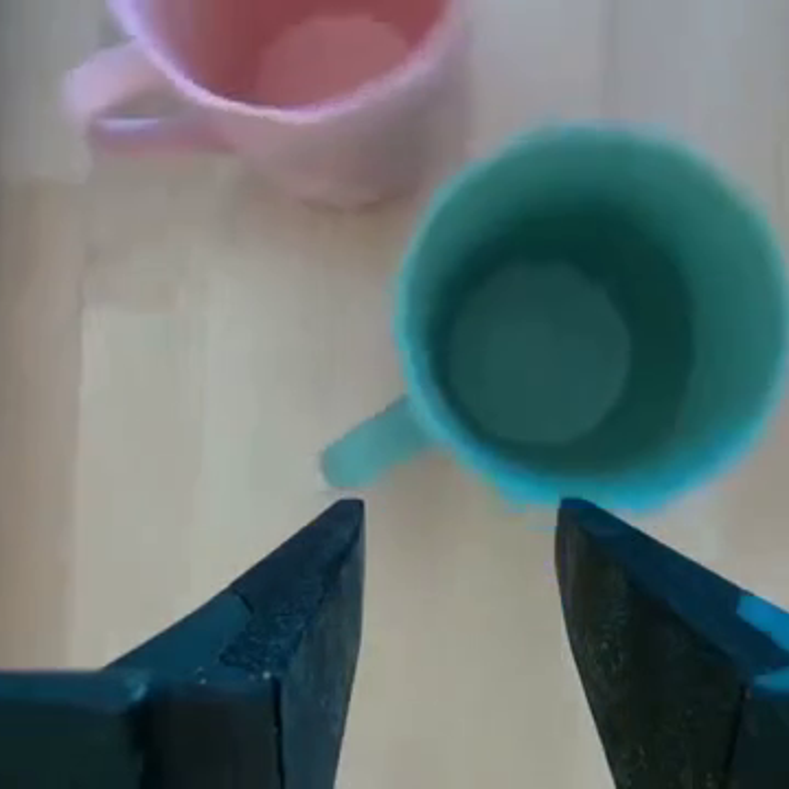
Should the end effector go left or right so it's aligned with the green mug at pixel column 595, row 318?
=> right
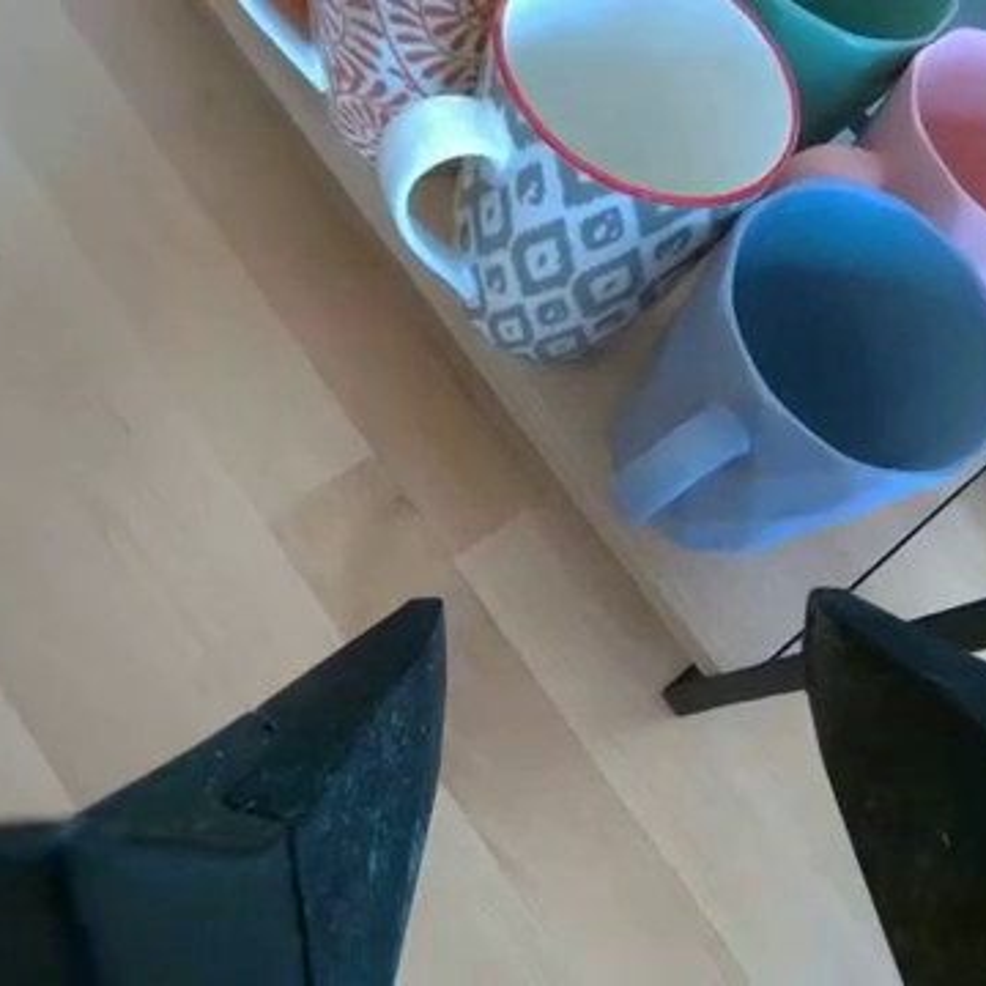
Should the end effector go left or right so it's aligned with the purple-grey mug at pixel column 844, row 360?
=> right
